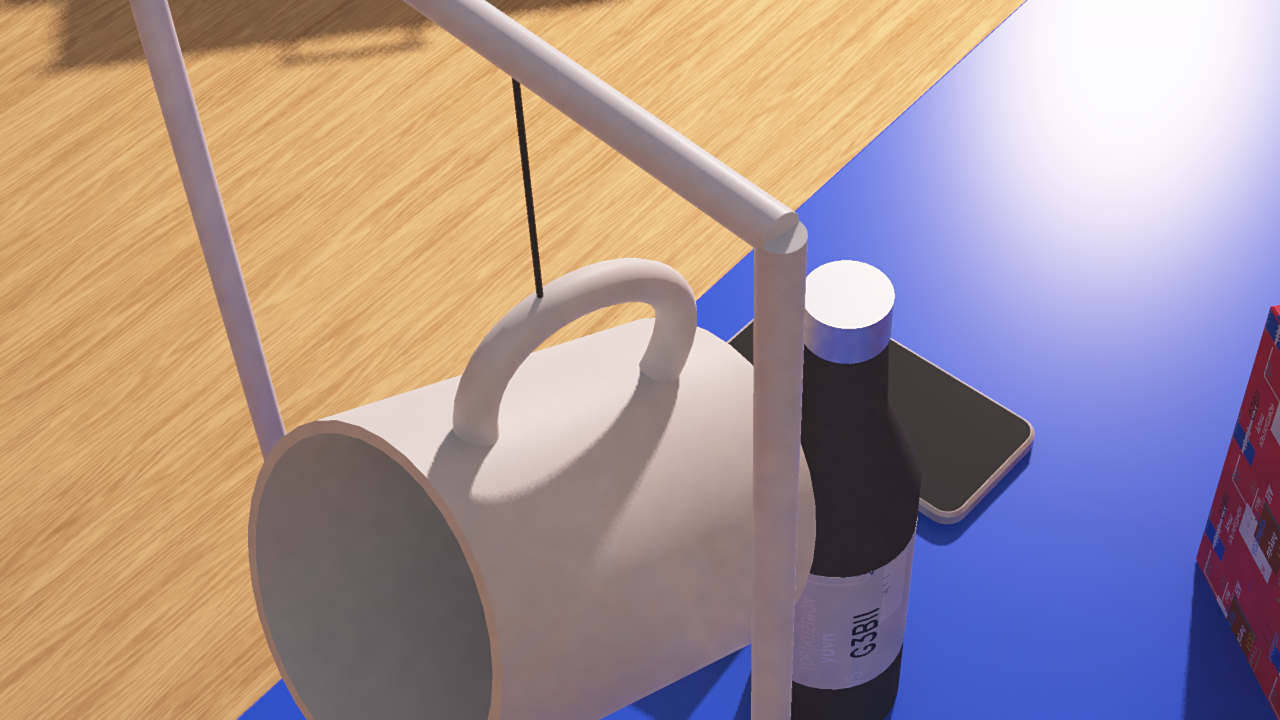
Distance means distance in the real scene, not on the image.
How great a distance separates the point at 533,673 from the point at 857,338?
0.24 meters

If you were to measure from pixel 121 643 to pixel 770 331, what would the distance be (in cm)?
163.7

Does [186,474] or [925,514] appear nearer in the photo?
[925,514]

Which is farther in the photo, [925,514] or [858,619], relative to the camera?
[925,514]

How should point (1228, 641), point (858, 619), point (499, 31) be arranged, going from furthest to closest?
point (1228, 641), point (858, 619), point (499, 31)

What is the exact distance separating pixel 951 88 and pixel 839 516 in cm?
42.2

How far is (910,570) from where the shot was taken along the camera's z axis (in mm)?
742

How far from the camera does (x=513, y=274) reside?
217.8 centimetres

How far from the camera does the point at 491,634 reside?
1.368ft

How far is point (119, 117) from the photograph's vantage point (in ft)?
7.78

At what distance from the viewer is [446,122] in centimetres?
234.4

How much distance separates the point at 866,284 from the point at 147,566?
142.6cm

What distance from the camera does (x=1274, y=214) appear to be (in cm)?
98.0

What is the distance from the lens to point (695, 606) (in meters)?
0.46

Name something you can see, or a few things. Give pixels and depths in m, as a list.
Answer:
- bottle (853, 502): 0.686 m

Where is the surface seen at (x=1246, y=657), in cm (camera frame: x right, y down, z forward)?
(24.8, 12.1, 81.4)

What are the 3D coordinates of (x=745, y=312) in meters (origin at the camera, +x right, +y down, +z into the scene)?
(0.050, -0.023, 0.951)

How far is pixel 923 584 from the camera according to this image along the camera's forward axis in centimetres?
84.5
